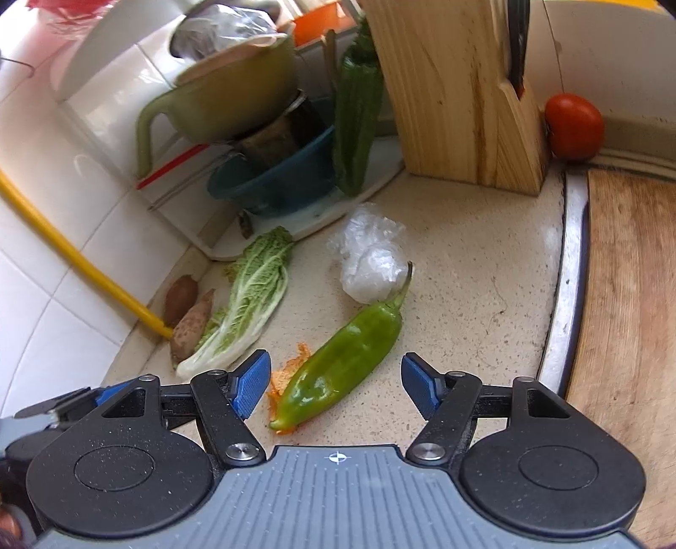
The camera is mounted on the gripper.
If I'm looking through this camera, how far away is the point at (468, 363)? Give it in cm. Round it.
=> 20 centimetres
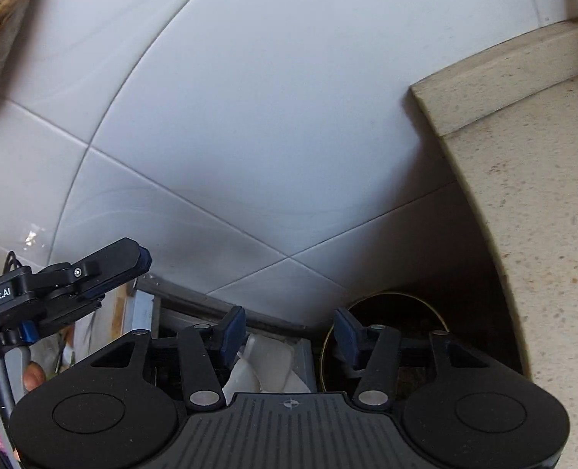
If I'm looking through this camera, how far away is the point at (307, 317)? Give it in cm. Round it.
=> 52 centimetres
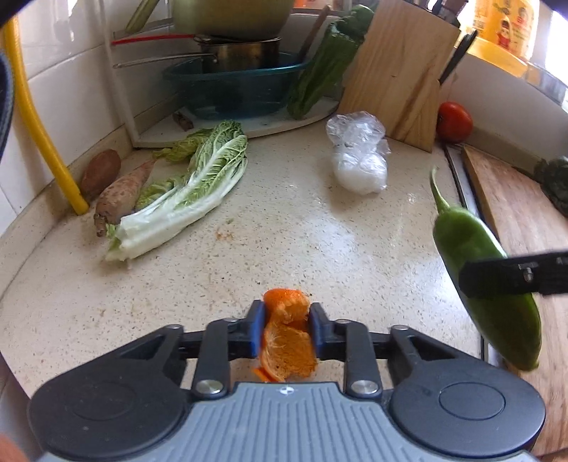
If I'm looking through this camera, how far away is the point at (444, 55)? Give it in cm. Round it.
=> 22 centimetres
